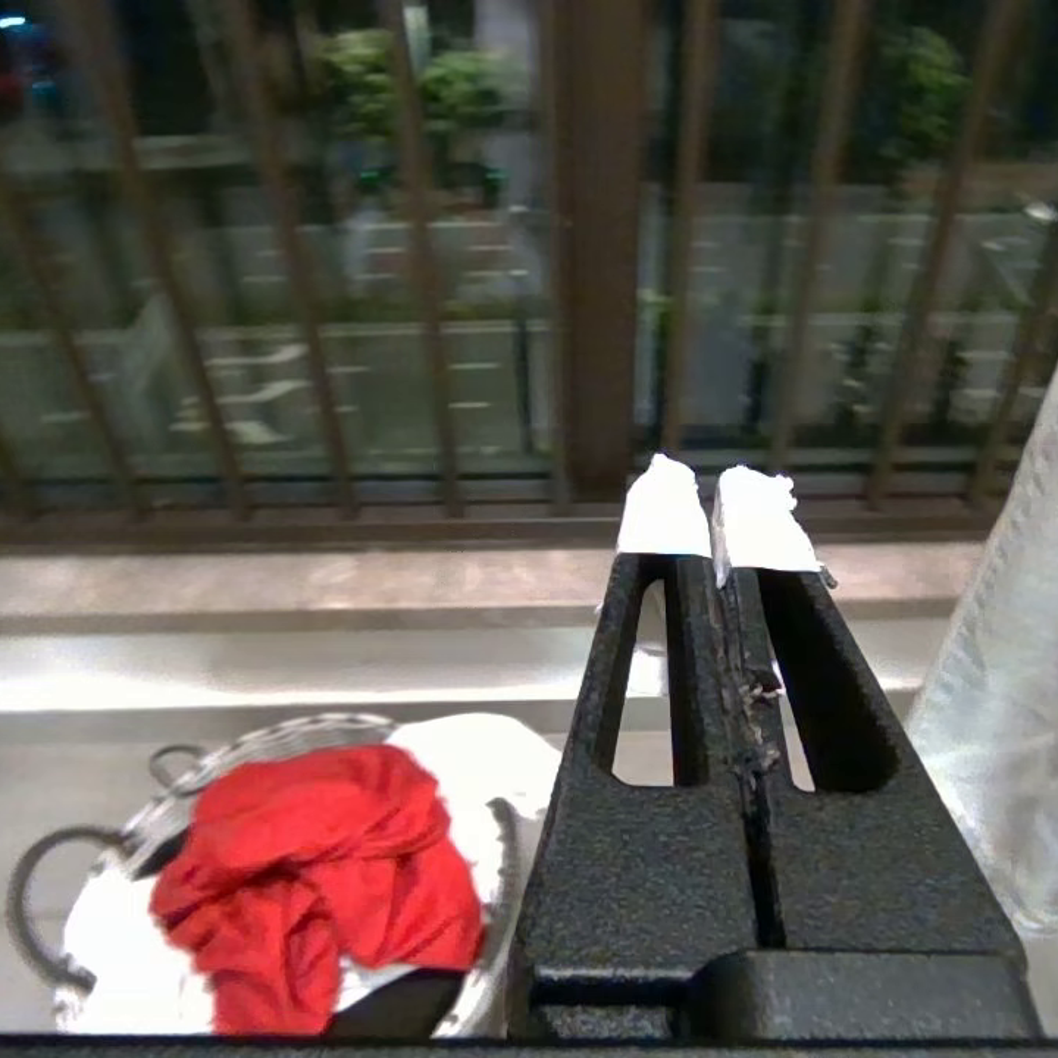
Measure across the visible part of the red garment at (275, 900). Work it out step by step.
Actual size ≈ 21.6 cm
Opposite edges: (176, 944), (447, 827)
Size in pixels = √((447 - 176)² + (944 - 827)²) = 295 px
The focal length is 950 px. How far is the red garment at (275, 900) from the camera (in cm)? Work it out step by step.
Distance from the camera = focal length · actual size / size in pixels = 950 · 21.6 / 295 = 69.6 cm
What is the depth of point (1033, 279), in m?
0.96
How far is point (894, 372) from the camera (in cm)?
101.7
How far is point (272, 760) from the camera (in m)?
0.90
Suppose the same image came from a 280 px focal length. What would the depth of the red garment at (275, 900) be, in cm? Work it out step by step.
Distance from the camera = focal length · actual size / size in pixels = 280 · 21.6 / 295 = 20.5 cm
